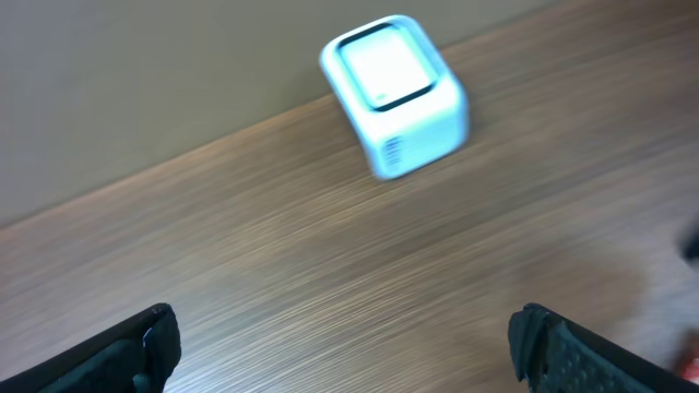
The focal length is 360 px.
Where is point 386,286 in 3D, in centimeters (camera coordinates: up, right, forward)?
(-6.9, 2.8, 27.6)

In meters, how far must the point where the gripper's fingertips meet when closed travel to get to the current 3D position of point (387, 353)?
0.172

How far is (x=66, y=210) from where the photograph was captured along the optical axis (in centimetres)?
40.3

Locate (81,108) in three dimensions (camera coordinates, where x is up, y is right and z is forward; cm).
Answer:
(8.9, -26.6, 34.7)

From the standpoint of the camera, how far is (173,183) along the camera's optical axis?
0.391 meters

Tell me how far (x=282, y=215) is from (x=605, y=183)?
27.8cm

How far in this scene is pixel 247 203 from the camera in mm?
352

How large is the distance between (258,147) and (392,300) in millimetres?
229

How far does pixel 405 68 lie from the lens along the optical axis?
0.306m

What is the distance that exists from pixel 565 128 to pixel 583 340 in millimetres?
310

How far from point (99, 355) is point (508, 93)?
39.1cm

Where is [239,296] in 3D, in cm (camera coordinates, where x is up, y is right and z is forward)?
(-8.2, -9.2, 29.7)

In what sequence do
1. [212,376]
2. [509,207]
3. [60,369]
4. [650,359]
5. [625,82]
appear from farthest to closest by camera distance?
[625,82]
[509,207]
[212,376]
[650,359]
[60,369]

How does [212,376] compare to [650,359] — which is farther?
[212,376]

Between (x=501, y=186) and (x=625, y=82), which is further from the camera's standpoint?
(x=625, y=82)

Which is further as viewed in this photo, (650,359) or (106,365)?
(650,359)

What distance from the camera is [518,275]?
0.850 feet

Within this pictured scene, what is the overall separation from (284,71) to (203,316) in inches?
10.25

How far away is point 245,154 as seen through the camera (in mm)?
394

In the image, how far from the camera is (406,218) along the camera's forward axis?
306 millimetres

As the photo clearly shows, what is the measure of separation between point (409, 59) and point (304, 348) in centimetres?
25.2

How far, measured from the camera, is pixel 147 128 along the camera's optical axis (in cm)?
38.5

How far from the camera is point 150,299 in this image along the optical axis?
0.313 meters

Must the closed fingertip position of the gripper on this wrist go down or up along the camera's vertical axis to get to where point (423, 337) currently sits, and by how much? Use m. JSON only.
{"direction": "down", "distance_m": 0.065}

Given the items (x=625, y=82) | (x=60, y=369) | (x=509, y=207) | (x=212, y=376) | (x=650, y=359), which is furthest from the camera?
(x=625, y=82)

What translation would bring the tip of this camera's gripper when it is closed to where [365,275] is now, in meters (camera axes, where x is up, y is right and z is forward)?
(-0.028, 0.013, 0.188)

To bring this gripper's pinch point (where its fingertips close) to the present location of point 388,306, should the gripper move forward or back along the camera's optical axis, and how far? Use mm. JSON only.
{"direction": "forward", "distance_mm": 171}
